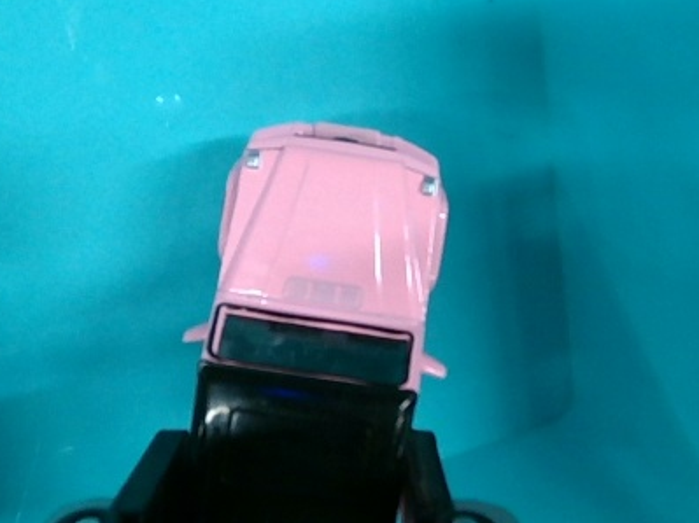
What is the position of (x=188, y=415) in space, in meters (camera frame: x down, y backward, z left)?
(0.048, -0.215, 0.050)

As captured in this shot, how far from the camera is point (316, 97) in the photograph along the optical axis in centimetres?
18.5

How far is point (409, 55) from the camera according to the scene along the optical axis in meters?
0.186

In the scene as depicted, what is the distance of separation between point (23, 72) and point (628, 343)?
186 mm

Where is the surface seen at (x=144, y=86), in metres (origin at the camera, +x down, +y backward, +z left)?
(-0.045, -0.173, 0.053)

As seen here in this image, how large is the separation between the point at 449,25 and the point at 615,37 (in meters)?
0.044

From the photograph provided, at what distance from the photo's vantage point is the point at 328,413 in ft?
0.454

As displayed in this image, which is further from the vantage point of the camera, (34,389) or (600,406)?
(600,406)

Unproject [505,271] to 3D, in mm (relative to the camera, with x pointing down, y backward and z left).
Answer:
(3, -223, -51)

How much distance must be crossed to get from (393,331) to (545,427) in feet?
0.449

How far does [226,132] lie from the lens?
0.183 meters

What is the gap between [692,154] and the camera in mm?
162

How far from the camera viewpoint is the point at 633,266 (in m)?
0.195

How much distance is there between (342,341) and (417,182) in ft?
0.123

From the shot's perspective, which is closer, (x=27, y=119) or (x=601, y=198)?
(x=27, y=119)

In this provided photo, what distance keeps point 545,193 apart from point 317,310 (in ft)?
0.353

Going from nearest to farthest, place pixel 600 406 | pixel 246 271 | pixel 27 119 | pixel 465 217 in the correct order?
1. pixel 246 271
2. pixel 27 119
3. pixel 465 217
4. pixel 600 406

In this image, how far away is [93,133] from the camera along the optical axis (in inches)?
6.86

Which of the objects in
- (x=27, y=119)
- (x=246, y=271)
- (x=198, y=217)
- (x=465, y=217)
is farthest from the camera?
(x=465, y=217)

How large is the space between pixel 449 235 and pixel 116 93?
0.106m

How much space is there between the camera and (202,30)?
0.170 meters

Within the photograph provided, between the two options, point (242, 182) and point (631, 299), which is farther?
point (631, 299)

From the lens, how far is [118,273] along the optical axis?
0.626 ft
